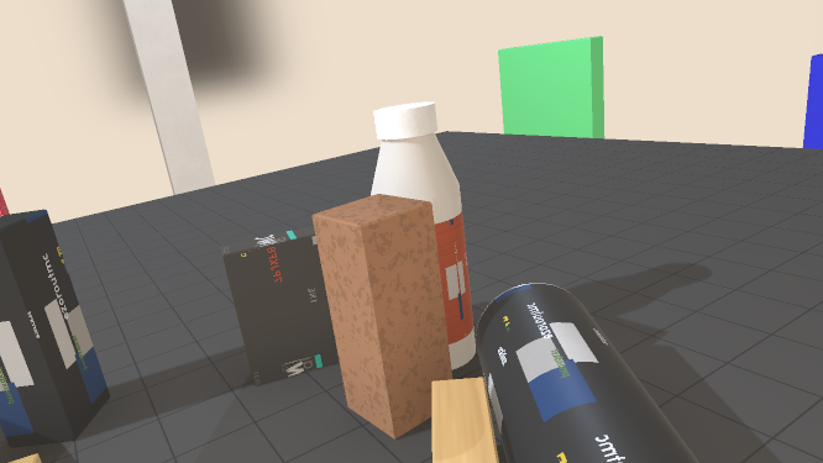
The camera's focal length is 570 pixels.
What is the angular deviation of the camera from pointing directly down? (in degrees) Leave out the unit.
73
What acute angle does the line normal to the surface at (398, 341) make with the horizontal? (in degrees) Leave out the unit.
0
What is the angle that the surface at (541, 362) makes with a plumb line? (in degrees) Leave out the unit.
68
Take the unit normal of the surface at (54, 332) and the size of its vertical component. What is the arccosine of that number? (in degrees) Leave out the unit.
90
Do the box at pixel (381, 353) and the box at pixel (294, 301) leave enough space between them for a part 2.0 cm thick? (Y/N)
Y
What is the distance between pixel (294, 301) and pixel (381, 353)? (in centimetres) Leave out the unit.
8.3
